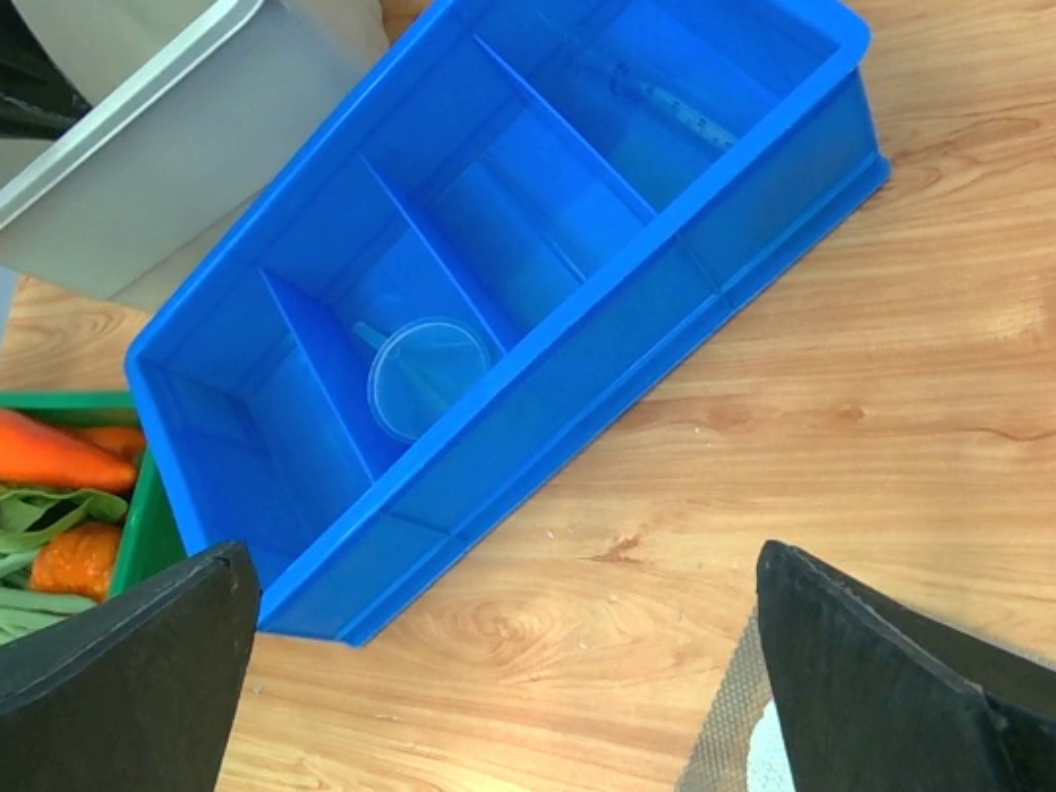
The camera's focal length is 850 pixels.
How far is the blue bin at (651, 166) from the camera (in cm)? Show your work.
Actual size ≈ 20.7 cm
Edge pixels: (353, 91), (631, 405)
Apparent size = sqrt((631 - 353)^2 + (405 - 91)^2) = 419 px
Distance from the camera = focal length * actual size / apparent size = 850 * 20.7 / 419 = 42.0 cm
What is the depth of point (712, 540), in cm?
35.4
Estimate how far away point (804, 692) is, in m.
0.126
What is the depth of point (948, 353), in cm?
32.4
